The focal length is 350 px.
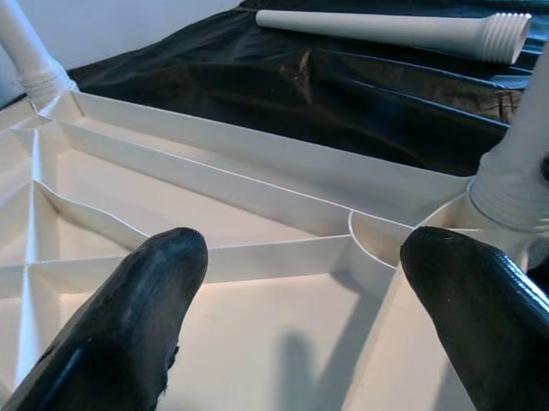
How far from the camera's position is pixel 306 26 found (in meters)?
0.57

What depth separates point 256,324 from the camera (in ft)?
0.58

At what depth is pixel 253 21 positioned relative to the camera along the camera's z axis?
662mm

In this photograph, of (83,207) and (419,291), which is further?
(83,207)

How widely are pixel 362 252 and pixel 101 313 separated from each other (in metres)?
0.13

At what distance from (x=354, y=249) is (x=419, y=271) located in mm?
79

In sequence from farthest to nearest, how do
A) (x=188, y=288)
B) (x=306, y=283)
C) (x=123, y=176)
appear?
(x=123, y=176), (x=306, y=283), (x=188, y=288)

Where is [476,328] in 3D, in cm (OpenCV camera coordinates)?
(4.0, 2.5, 7.0)

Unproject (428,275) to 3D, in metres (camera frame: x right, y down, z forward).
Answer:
(0.040, 0.018, 0.092)

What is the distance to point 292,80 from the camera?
387mm

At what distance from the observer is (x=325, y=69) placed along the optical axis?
371mm

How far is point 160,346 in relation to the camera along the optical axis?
73 mm

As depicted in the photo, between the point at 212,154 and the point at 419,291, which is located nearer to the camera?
the point at 419,291

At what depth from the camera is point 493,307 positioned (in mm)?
65

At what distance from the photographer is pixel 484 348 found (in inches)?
2.67

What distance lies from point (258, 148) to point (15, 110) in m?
0.28

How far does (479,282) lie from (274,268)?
0.13 m

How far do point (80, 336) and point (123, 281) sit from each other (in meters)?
0.01

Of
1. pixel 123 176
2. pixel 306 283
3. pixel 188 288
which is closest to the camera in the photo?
pixel 188 288

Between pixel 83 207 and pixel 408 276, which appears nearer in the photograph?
pixel 408 276

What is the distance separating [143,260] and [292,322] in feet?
0.38

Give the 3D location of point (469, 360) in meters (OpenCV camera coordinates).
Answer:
(0.041, 0.033, 0.073)

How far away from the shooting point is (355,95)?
0.34 meters
